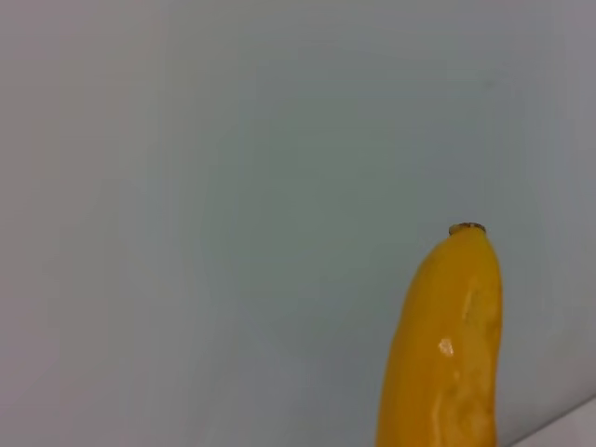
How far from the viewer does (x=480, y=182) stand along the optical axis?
42.2cm

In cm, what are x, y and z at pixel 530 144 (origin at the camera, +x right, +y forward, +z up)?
(17.4, 41.8, 5.9)

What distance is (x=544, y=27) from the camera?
39.4cm

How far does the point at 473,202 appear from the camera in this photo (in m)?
0.428

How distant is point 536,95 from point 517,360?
21.8cm

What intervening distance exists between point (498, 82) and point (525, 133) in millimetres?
46

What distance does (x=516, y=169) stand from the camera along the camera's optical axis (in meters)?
0.422

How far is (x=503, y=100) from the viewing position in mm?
400

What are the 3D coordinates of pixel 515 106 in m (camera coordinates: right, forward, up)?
(0.158, 0.404, 0.084)

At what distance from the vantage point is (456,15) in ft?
1.246

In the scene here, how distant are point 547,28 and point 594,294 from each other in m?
0.230

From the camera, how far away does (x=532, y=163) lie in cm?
42.4

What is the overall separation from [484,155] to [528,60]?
0.070m

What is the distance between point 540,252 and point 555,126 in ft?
0.326

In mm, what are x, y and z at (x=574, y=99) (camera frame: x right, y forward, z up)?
(207, 420, 93)

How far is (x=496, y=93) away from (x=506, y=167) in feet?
0.183

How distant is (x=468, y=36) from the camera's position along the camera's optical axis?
38.2cm

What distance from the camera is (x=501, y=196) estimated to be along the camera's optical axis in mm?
428
